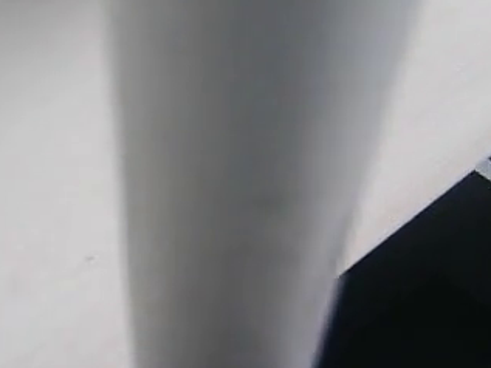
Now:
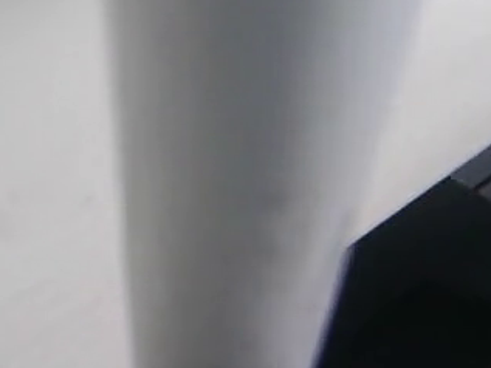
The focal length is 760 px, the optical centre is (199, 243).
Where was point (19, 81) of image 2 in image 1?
[15, 167]
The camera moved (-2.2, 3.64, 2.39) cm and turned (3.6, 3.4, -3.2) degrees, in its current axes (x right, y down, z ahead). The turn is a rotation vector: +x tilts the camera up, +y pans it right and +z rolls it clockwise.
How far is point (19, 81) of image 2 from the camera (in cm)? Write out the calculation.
Same point in image 1: (15, 167)
Lens distortion: small
Without the rotation = (15, 167) rotated by (-3.6, -3.4, 3.2) degrees = (-29, 203)
Shift in y = 203 − 81 = 122 px
Pixels from centre = 203 − 243 = -40 px
Depth = (focal length × move down − pixels from centre × move ahead) / shift = (760 × 3.64 − (-40) × 2.39) / 122 = (2766.4 − (-95.6)) / 122 = 2862 / 122 = 23.5 cm
